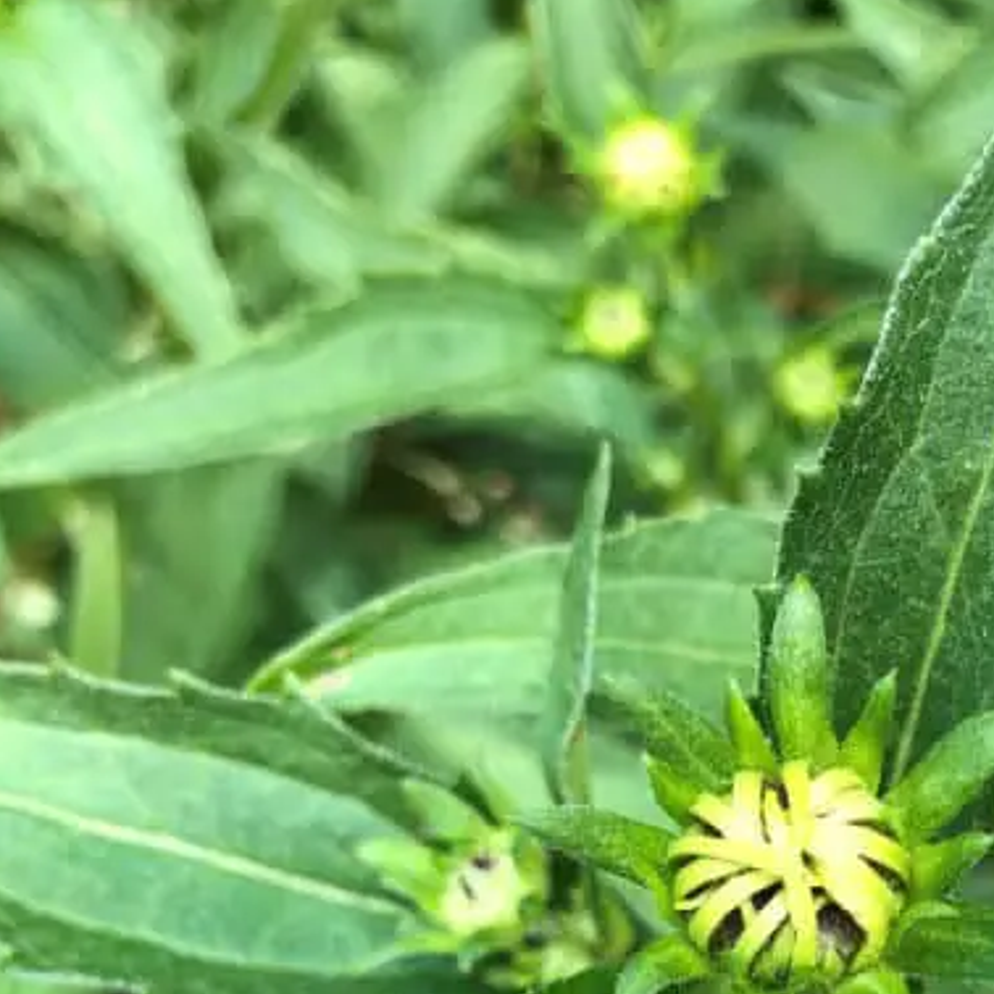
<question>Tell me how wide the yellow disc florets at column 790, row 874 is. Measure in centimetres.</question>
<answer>~1.3 centimetres</answer>
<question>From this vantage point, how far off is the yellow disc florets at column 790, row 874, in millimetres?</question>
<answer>~193 millimetres</answer>
